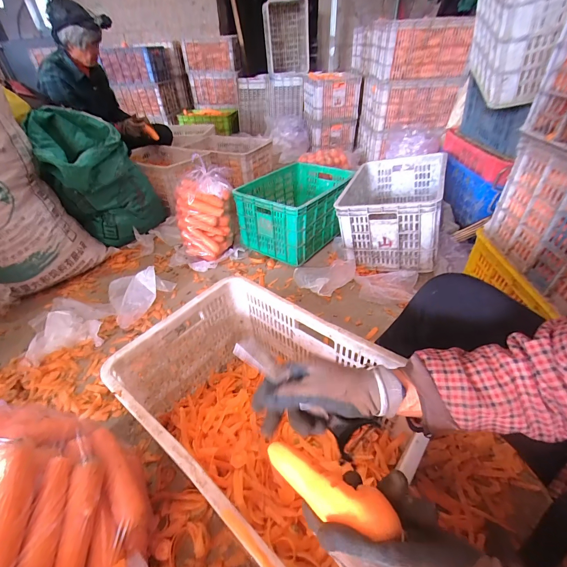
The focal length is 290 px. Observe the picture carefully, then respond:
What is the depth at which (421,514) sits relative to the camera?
260 millimetres

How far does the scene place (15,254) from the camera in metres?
1.02

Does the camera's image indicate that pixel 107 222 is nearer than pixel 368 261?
No

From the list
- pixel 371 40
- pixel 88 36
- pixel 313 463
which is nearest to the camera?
pixel 313 463

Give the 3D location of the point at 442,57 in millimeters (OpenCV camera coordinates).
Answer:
(853, -1215, 1577)

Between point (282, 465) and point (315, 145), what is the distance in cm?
231.9

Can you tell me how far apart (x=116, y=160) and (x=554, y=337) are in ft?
4.75

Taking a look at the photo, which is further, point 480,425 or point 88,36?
point 88,36

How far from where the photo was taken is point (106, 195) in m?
1.23

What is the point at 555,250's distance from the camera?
1.967 feet

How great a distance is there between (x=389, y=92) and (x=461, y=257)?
1.16 metres

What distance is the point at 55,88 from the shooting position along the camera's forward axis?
1485mm

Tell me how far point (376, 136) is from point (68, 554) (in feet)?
7.07

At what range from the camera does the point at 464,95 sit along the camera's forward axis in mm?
1333

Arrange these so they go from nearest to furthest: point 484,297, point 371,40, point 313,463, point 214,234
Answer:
point 313,463
point 484,297
point 214,234
point 371,40

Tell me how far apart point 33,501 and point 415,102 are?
220.1cm

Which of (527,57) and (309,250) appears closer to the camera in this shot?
(527,57)

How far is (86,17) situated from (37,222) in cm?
108.9

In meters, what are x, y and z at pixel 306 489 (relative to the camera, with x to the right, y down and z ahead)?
(0.022, 0.200, 0.284)

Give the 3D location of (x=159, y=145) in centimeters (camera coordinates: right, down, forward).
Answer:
(-78.4, -86.7, 184.6)

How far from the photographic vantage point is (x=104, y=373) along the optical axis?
540mm

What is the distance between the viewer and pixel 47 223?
3.583ft

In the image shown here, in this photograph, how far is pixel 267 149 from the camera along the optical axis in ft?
5.97
